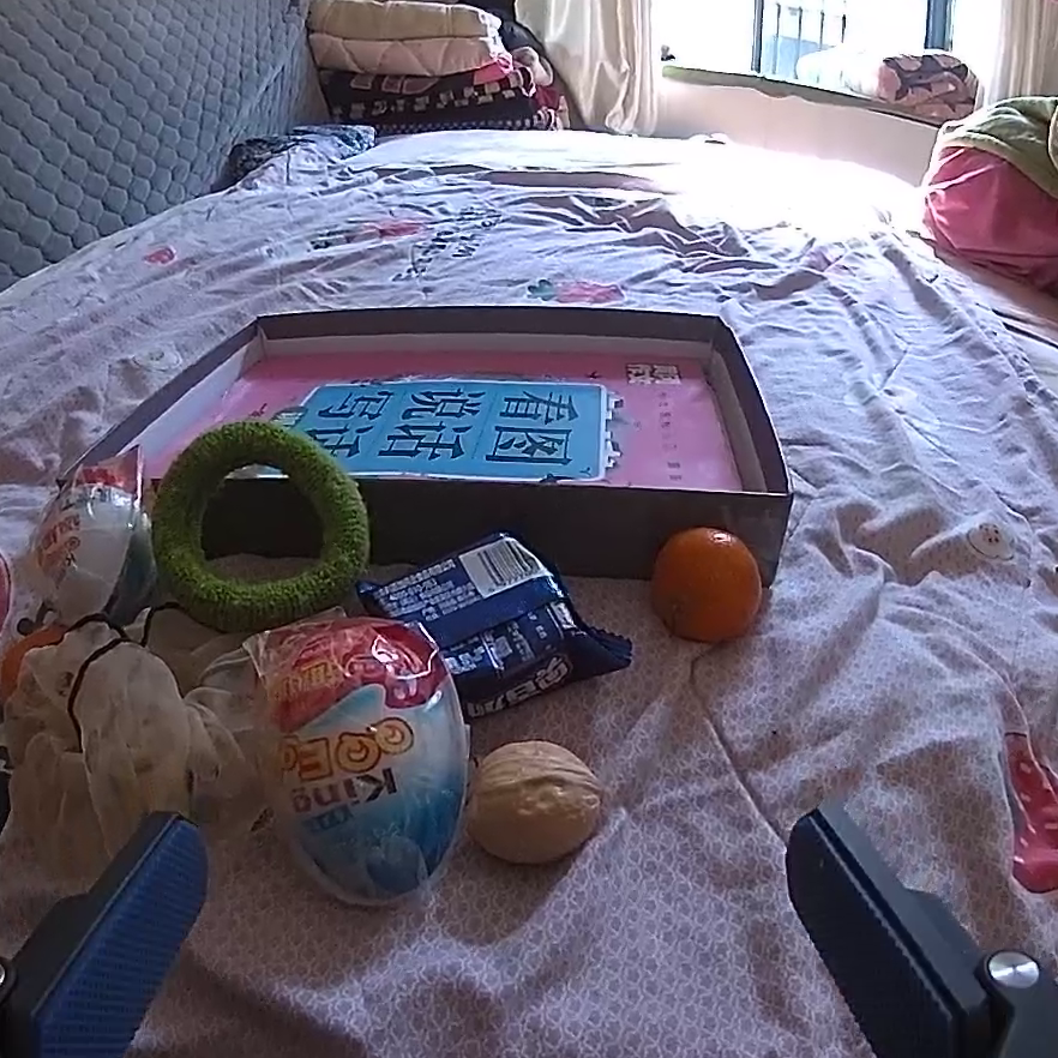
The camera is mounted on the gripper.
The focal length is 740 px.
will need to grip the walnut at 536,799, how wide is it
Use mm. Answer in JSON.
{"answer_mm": 33}
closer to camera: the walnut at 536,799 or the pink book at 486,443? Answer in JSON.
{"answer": "walnut"}
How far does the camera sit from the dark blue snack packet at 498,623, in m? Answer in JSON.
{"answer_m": 0.216}
